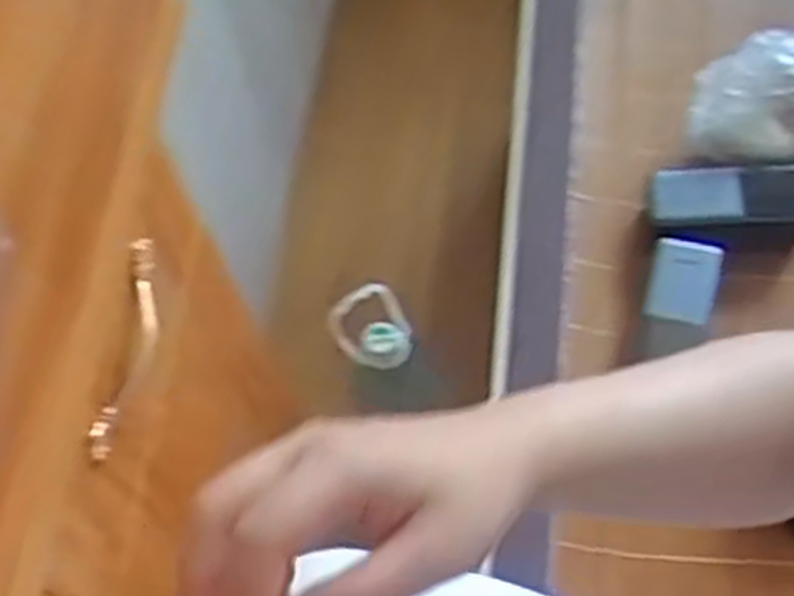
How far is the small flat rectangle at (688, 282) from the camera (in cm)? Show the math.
Edge pixels: (692, 241), (678, 322)
Actual span ≈ 6.5 cm
Span in pixels = √((692 - 678)² + (322 - 241)²) = 82 px
Focal length ≈ 1110 px
Depth = focal length × actual span / span in pixels = 1110 × 6.5 / 82 = 88.0 cm
